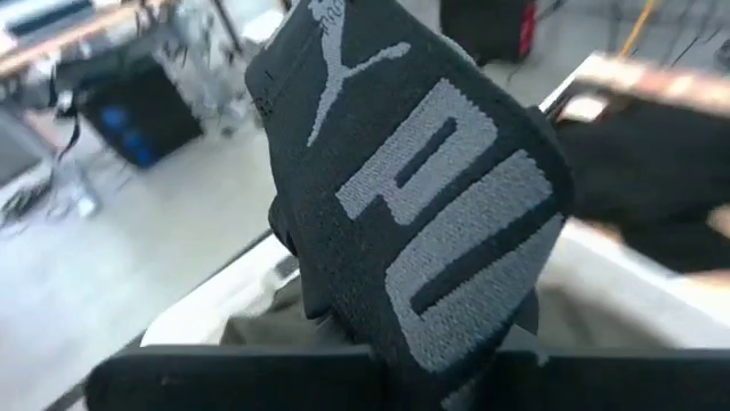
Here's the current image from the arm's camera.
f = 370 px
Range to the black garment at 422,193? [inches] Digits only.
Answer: 2.4
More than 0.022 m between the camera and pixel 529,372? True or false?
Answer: true
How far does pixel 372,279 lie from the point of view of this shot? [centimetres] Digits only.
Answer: 6.7
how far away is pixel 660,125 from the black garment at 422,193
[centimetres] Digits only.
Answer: 59.0
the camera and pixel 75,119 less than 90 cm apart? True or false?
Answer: false
